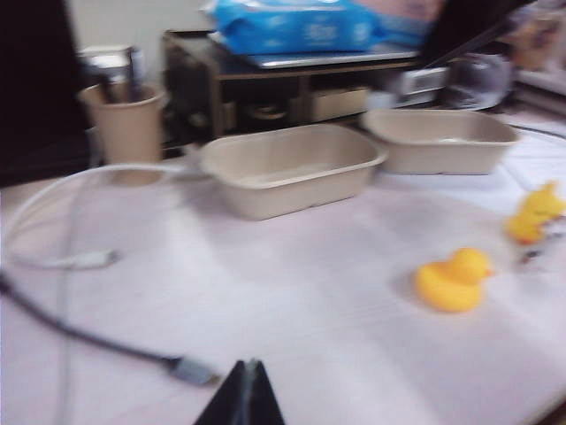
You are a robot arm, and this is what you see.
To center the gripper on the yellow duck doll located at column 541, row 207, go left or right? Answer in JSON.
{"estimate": "right"}
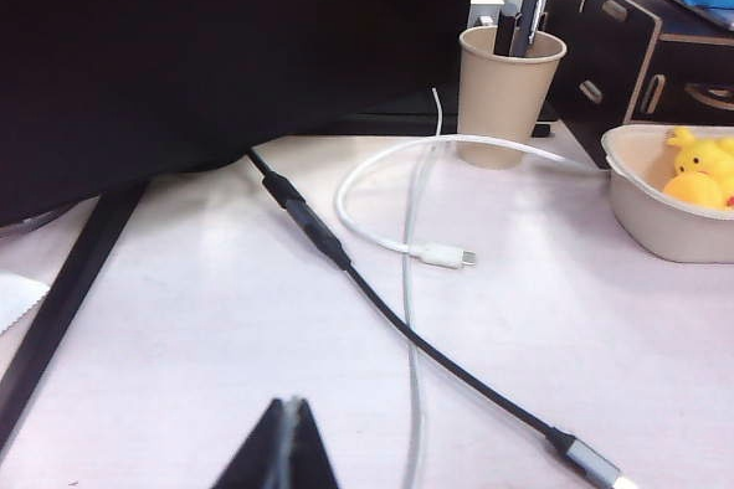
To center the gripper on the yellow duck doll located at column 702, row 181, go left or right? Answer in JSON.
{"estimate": "right"}
